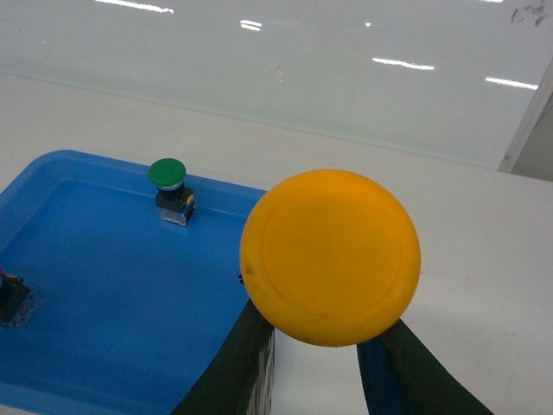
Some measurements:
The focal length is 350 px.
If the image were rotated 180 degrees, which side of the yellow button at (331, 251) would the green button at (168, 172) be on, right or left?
right
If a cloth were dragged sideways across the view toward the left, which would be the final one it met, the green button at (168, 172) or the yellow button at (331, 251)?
the green button
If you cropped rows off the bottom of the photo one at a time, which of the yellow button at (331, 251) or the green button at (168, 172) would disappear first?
the yellow button
